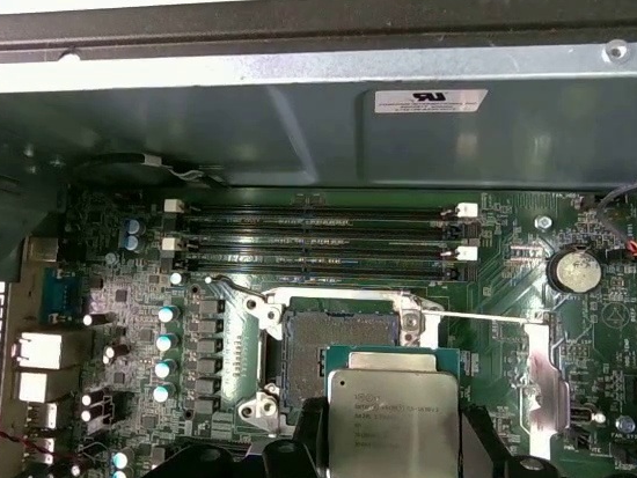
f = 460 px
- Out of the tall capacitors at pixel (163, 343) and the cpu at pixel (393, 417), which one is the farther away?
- Looks like the tall capacitors.
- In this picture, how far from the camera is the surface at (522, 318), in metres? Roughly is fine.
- Roughly 0.23 m.
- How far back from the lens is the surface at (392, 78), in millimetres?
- The camera is 94 mm from the surface at (392, 78).
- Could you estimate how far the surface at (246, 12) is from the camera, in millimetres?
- Maybe 97 mm.
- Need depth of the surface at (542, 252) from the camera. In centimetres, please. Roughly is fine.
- Estimated at 23 cm.
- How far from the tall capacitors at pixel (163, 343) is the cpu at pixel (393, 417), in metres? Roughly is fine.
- Best guess: 0.14 m.
